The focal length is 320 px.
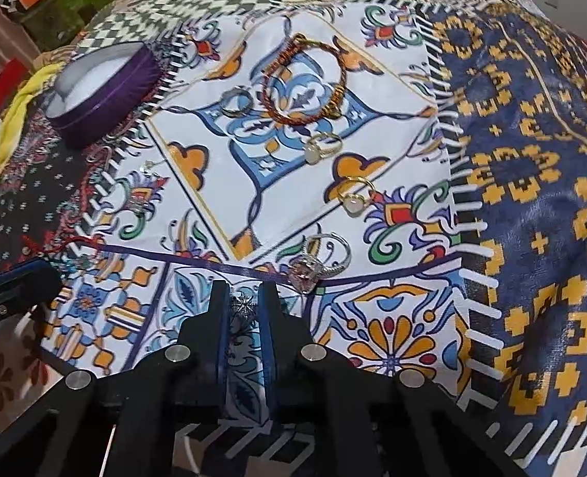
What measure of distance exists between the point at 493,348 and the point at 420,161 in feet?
0.319

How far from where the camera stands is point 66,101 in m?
0.197

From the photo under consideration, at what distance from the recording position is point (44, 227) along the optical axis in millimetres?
157

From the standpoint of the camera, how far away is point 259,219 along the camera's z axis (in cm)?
14.8

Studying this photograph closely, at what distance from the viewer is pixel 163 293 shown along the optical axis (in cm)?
13.5

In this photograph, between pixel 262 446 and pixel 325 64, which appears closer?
pixel 262 446

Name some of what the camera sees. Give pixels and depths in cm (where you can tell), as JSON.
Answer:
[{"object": "braided bracelet", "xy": [303, 79]}, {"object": "small silver charm", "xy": [243, 304], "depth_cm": 12.8}]

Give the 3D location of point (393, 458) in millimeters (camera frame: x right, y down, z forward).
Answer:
(26, 51, 60)

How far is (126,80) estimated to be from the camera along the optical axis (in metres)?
0.189

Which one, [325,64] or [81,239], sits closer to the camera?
[81,239]

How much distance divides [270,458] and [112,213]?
0.150 metres

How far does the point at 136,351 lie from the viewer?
11.9 cm

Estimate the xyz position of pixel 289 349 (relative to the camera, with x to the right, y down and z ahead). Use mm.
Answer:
(0, 30, 84)

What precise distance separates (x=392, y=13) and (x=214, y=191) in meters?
0.183

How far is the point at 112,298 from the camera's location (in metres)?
0.132

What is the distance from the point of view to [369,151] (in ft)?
0.529

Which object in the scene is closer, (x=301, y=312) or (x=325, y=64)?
(x=301, y=312)

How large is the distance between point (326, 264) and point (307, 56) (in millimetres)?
140
